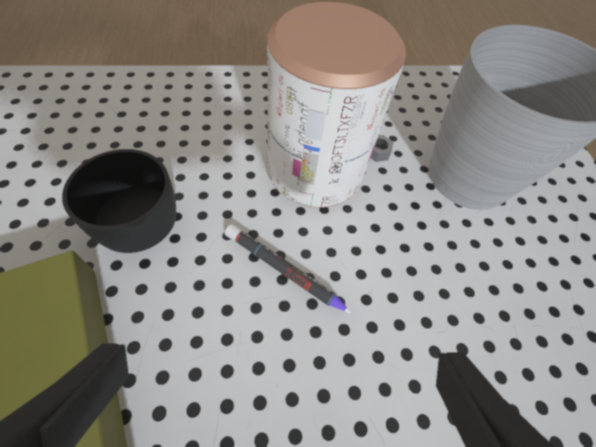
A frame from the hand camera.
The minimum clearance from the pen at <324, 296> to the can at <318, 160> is 41 millimeters.
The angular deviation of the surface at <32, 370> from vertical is 90°.
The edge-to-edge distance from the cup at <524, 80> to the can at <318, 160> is 43 millimeters.
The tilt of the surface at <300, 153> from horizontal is 90°.
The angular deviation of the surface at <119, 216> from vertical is 90°.
